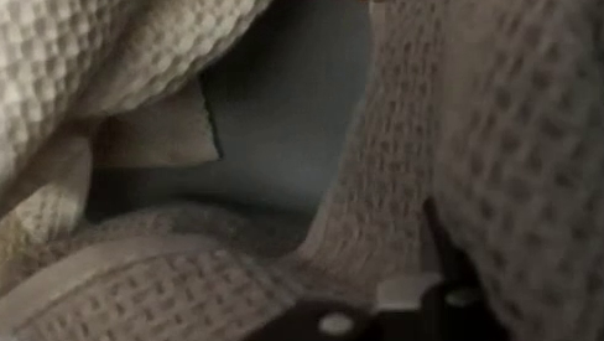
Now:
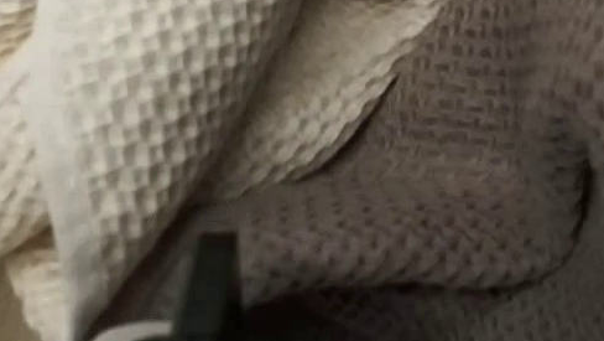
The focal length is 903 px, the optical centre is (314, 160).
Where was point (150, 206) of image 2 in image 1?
[48, 93]
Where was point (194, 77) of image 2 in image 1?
out of view
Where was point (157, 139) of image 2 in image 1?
[52, 35]
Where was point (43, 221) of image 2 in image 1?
out of view
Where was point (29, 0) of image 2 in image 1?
out of view
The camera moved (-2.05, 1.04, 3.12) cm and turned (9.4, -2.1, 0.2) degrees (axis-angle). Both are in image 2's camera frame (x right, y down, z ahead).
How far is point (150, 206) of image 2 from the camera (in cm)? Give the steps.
Same point in image 1: (48, 93)
Lens distortion: small
Without the rotation = (48, 93) rotated by (-9.4, 2.1, -0.2) degrees = (83, 242)
Shift in x = 83 - 150 = -67 px
Pixels from centre = 83 - 314 = -231 px
Depth = (focal length * move right - pixels from centre * move ahead) / shift = (903 * (-2.05) - (-231) * 3.12) / (-67) = (-1851.15 - (-720.72)) / (-67) = -1130.43 / (-67) = 16.9 cm
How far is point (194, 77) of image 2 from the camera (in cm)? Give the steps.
Same point in image 1: out of view, so can't triangulate
Estimated depth ~ 17.9 cm
